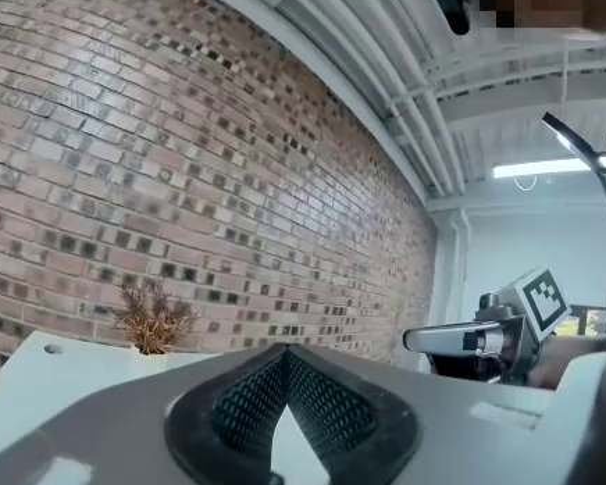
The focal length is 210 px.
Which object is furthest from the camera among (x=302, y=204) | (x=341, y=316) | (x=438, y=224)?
(x=438, y=224)

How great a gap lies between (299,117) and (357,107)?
70.8 centimetres

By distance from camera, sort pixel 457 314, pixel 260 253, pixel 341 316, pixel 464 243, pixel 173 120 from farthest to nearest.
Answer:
pixel 464 243, pixel 457 314, pixel 341 316, pixel 260 253, pixel 173 120

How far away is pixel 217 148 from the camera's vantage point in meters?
0.723

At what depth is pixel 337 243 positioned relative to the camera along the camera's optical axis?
122.9 centimetres

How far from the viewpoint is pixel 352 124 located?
54.76 inches

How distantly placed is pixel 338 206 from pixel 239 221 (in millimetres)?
653

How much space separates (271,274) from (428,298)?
2.858 metres

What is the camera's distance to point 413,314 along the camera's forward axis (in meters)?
2.331

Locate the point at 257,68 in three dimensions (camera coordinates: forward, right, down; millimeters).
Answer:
(839, -200, -852)

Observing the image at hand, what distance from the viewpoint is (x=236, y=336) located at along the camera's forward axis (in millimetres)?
781

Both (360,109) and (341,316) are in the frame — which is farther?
(360,109)

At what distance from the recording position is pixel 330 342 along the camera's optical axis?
120.1 centimetres

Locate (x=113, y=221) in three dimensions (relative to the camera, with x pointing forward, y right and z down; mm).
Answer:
(483, -565, -67)

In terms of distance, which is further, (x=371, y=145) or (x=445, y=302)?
(x=445, y=302)

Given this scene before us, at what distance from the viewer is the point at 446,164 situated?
201.0 centimetres

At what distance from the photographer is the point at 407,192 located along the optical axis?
213.9 cm

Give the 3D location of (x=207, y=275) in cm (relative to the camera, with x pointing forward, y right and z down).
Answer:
(70.4, -34.3, 12.1)

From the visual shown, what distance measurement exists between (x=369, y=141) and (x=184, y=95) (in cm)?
136.1

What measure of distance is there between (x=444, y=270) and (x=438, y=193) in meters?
1.183

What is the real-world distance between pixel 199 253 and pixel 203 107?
0.564 m

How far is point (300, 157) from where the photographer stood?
1028 millimetres

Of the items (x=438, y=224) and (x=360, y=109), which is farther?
(x=438, y=224)
